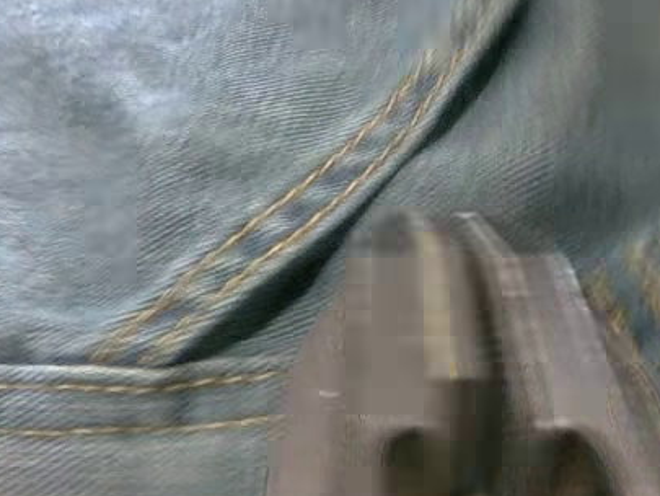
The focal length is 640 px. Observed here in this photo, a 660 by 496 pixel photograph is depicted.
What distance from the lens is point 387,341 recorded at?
0.07m

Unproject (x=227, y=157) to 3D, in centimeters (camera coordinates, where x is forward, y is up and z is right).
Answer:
(11.7, 1.6, -1.8)

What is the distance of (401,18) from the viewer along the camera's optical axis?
0.416 ft

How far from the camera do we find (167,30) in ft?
0.47

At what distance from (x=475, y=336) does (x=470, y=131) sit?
5.1 centimetres

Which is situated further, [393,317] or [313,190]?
[313,190]

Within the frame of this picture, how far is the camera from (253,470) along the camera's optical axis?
0.09 meters

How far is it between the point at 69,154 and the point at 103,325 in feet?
0.14

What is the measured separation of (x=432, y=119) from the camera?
10.8 centimetres

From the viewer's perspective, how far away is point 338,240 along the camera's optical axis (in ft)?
0.34

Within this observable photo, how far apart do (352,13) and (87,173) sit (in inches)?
2.47

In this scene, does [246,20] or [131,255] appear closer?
[131,255]

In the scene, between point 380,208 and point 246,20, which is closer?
point 380,208

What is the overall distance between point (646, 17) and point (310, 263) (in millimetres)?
72

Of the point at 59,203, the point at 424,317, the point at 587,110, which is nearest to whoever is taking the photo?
the point at 424,317

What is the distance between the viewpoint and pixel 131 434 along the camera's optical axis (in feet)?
0.32

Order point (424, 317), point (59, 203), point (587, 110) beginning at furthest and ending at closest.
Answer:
point (59, 203)
point (587, 110)
point (424, 317)

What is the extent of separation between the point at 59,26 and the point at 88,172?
0.05m

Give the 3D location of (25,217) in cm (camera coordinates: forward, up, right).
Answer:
(12.5, 0.6, -5.7)

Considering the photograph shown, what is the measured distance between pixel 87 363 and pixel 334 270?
4.1 centimetres

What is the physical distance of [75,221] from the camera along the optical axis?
12.2 centimetres

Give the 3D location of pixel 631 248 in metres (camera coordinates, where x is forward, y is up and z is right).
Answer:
(0.089, 0.000, 0.044)

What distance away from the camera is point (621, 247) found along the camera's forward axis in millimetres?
90
